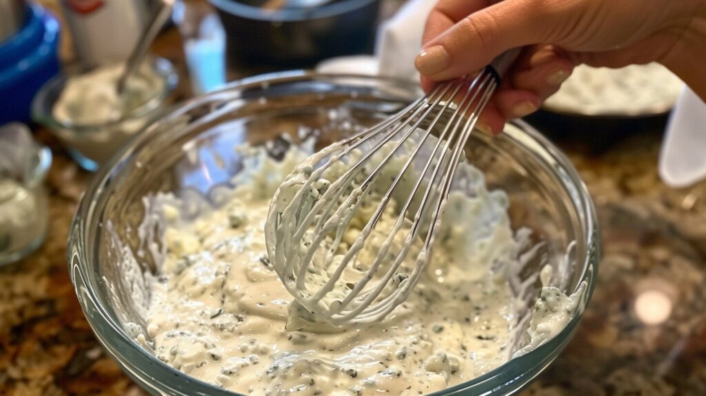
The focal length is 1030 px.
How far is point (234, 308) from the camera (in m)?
0.553
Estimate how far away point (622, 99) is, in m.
0.803
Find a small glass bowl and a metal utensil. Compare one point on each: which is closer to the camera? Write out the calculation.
Small glass bowl: at (108, 132), depth ~ 74.9 cm
Metal utensil: at (360, 197), depth ~ 50.5 cm
Compare the depths: 50.5 < 74.9
Closer to the camera: metal utensil
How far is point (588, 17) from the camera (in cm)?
53.4
